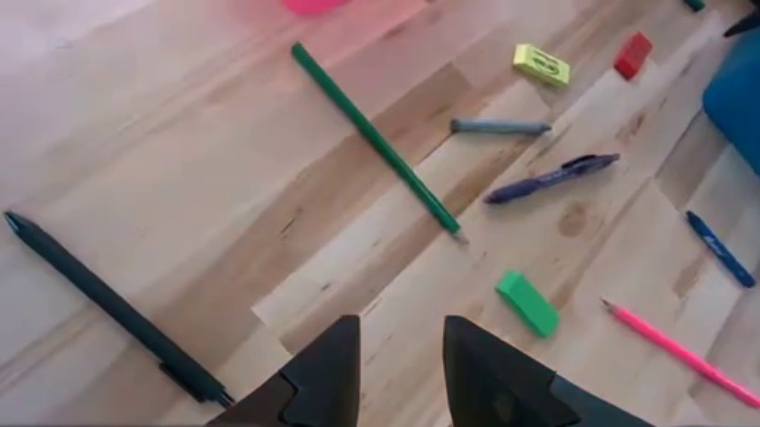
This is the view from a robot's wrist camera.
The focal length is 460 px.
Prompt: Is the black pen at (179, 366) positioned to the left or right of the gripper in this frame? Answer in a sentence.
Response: Measured against the claw, the black pen at (179, 366) lies left.

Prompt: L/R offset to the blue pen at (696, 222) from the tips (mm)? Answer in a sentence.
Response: The lateral offset of the blue pen at (696, 222) from the gripper fingertips is 275 millimetres to the right.

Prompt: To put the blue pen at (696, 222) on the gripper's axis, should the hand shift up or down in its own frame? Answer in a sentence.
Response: In gripper coordinates, pointing straight at the blue pen at (696, 222) requires the gripper to move down.

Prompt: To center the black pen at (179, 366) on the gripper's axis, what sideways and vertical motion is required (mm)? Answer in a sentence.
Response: The sideways and vertical offset from the gripper's axis to the black pen at (179, 366) is 106 millimetres to the left and 76 millimetres down.

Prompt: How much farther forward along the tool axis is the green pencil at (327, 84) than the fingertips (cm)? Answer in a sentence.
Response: The fingertips would draw level with the green pencil at (327, 84) after a forward move of 22.7 centimetres.

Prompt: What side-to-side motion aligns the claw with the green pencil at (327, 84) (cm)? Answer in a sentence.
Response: The arm's lateral step to align the jaws with the green pencil at (327, 84) is 3.7 centimetres to the left.

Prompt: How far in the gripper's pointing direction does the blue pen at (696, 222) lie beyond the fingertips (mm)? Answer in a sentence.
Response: Projected onto the approach axis, the distance from the fingertips to the blue pen at (696, 222) comes to 288 millimetres.

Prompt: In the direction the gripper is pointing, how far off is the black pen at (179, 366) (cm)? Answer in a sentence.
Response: The forward offset of the black pen at (179, 366) from the gripper's fingertips along the tool axis is 10.5 centimetres.

